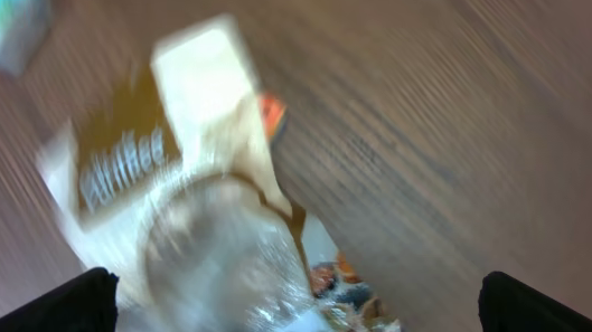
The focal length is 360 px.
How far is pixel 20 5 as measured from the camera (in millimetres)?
222

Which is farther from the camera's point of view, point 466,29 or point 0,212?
point 466,29

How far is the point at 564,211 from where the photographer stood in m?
0.24

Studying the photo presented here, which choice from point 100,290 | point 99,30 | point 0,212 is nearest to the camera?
point 100,290

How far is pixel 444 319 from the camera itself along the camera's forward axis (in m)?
0.22

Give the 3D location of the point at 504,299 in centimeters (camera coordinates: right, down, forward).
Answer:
(4.9, 3.1, 8.4)

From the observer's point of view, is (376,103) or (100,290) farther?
(376,103)

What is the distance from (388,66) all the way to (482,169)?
0.10 metres

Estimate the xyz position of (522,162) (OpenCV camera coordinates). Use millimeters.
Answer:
(154, -2, 242)

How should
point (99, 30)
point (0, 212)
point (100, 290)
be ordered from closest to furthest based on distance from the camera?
point (100, 290), point (0, 212), point (99, 30)

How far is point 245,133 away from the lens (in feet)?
0.68

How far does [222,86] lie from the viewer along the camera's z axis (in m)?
0.20

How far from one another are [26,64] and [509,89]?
1.085 feet

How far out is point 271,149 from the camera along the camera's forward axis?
0.24 metres

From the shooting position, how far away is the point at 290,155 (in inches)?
9.36

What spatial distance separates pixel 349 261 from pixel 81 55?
0.732 feet

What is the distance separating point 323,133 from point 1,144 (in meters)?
0.20

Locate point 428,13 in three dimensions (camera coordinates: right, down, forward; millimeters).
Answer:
(96, -111, 258)

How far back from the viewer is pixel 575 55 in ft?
0.84

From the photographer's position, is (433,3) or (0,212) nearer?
(0,212)

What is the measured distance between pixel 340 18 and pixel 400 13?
0.04 metres

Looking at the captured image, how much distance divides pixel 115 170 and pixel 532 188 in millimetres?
271

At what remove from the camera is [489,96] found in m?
0.25
